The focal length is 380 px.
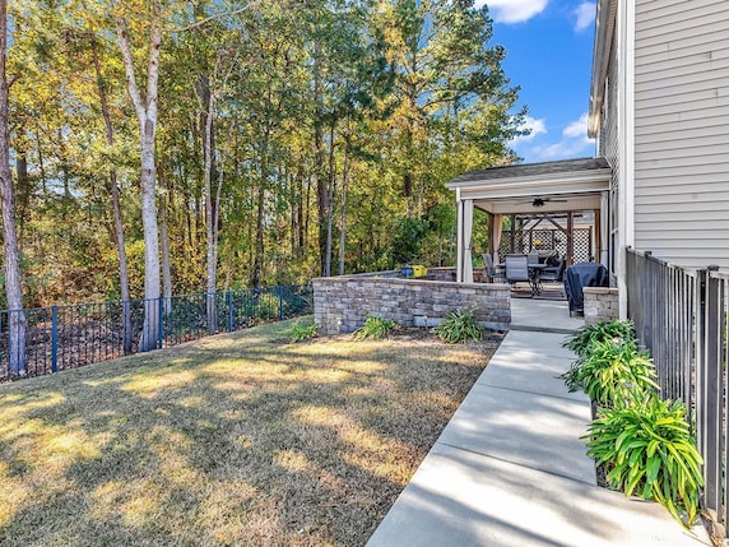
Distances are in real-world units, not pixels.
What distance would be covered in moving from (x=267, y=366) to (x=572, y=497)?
3870 millimetres

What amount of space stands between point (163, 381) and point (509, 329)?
492cm

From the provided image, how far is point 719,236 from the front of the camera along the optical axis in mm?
4685

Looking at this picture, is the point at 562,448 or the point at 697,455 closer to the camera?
the point at 697,455

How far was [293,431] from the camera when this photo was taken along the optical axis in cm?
313

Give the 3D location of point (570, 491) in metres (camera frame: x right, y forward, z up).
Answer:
(1.19, 2.23, -1.26)

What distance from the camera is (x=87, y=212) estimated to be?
38.4ft

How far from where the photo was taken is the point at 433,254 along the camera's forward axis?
18.4m

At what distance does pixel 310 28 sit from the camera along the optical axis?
8.53m

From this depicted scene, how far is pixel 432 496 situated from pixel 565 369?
8.79 ft

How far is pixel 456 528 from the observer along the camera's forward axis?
1.96 m

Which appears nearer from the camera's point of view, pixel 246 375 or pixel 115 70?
pixel 246 375

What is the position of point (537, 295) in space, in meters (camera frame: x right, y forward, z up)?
(4.11, 9.18, -0.52)

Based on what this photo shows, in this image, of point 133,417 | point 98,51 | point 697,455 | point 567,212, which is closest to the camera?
point 697,455

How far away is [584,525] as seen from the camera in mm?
1954

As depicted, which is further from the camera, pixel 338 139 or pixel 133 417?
pixel 338 139

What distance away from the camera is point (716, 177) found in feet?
15.4

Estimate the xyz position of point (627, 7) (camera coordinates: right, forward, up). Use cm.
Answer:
(330, 487, 335)

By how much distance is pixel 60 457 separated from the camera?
9.26 ft

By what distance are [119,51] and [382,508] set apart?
11015mm

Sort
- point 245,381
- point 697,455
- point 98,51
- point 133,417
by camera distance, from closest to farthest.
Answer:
point 697,455, point 133,417, point 245,381, point 98,51

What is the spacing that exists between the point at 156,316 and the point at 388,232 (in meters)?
9.70

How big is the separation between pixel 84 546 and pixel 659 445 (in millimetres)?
3165
